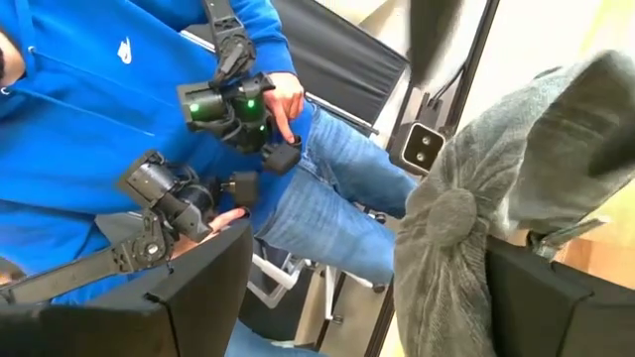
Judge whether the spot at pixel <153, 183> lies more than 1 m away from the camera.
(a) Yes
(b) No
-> (b) No
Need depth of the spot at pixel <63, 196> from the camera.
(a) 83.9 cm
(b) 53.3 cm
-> (b) 53.3 cm
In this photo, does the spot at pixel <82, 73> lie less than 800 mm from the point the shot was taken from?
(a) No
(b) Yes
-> (b) Yes
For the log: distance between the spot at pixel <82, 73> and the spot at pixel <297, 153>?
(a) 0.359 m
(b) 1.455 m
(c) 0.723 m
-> (a) 0.359 m
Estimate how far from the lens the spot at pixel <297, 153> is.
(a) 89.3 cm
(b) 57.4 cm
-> (b) 57.4 cm
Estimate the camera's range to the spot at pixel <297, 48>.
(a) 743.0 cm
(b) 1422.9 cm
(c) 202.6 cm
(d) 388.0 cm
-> (c) 202.6 cm
